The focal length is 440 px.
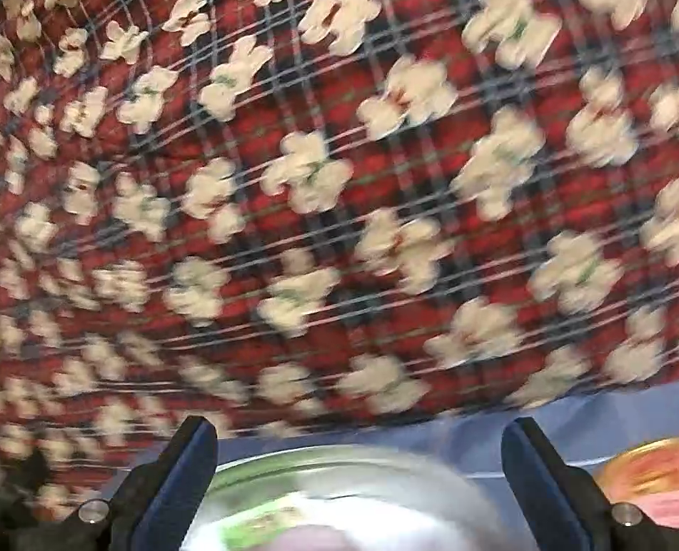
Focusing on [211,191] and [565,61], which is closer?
[565,61]

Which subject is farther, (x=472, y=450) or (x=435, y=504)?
(x=472, y=450)

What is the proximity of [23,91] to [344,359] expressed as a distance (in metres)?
0.579

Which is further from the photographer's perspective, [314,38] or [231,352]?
[231,352]

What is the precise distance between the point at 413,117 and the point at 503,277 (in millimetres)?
148

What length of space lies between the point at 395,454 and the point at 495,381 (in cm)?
14.9

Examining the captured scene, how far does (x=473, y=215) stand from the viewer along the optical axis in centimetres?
33.5

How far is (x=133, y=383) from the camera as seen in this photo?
1.747ft

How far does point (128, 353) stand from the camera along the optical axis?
50.8 centimetres

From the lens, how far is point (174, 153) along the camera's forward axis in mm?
396

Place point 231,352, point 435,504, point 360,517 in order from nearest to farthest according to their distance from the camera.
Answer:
point 435,504
point 360,517
point 231,352

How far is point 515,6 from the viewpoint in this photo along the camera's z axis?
282 mm

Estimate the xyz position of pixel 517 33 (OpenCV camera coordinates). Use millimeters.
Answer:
(137, -194, 288)

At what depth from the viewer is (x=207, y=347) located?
442 mm

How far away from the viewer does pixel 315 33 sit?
0.336m

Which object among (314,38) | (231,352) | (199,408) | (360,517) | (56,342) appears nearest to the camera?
(360,517)

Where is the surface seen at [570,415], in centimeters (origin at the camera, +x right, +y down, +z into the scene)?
(20.2, 12.0, 33.1)

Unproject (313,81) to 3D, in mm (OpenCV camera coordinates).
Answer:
(-23, -163, 343)

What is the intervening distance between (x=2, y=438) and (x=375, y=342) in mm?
760

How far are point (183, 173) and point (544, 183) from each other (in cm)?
32.2

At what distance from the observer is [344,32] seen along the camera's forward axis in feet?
1.074

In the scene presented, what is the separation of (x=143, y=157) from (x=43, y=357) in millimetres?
413

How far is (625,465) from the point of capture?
0.186 metres
